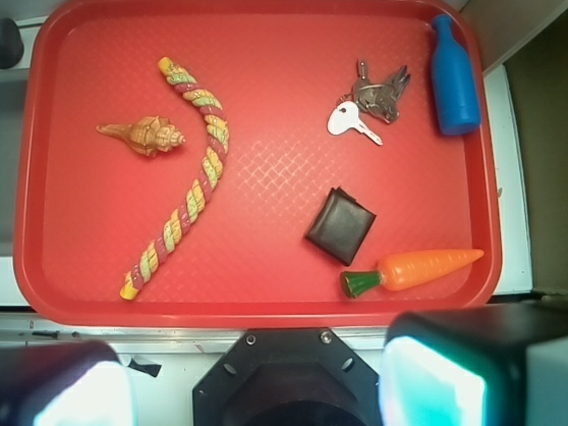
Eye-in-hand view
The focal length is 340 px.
Question: how far away is pixel (56, 22) from the shell at (145, 136)
Roughly is fine.
Answer: 152 mm

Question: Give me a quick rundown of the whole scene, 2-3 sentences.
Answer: A red textured tray with rounded corners fills most of the view, with a handful of unrelated small items spread out on it. They include a spiral shell, a striped twisted piece, a bunch of keys, a blue bottle, a dark wallet-like item and a carrot. Dark gripper parts show along the bottom, one with a blue-green glow.

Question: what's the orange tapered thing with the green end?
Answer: It's a carrot, probably a toy or fake one.

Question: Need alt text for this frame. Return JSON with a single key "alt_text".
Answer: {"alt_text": "Overhead view of a red tray holding a shell, a twisted rope-like piece, keys, a blue bottle, a dark wallet-like item and a carrot, with a gripper at the bottom edge."}

